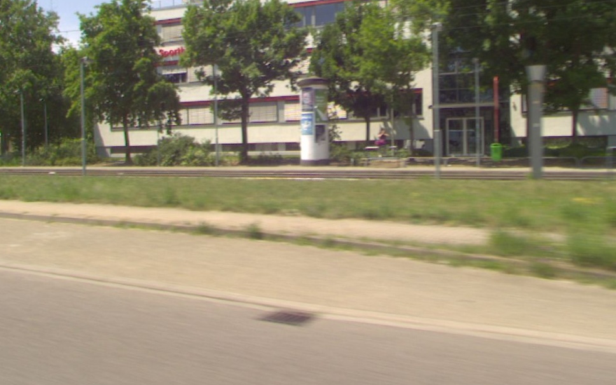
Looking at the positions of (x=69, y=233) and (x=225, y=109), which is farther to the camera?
(x=225, y=109)

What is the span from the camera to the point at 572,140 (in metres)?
35.1

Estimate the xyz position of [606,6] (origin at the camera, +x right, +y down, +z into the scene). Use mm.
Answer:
(12045, -7251, 25194)

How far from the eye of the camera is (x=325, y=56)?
126ft

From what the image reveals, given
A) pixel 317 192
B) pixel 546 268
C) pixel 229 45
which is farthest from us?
pixel 229 45

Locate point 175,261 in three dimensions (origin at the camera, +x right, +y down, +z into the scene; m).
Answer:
(-1.79, 0.89, 8.48)

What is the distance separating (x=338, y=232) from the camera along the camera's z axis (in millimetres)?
9881

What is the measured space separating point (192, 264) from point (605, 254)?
4.95 m

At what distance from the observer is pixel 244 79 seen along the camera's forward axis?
3446 cm

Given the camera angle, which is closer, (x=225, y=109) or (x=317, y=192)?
(x=317, y=192)

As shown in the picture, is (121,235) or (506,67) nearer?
(121,235)

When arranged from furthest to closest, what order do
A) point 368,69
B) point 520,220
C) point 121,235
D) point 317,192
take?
point 368,69 > point 317,192 > point 121,235 > point 520,220

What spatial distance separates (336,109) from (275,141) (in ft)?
17.3

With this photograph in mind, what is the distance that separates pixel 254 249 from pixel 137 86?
29126 mm

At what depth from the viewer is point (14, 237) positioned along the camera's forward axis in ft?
35.6

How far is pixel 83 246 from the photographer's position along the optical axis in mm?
9682

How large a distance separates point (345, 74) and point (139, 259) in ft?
98.9

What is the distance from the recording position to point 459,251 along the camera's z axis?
26.7 ft

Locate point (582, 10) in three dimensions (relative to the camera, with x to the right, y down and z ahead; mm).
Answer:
(11047, -7061, 25056)

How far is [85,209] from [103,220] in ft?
5.95

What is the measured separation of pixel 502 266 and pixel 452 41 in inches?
858

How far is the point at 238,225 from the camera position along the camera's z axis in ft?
34.9

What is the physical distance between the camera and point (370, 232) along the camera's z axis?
9.80 meters
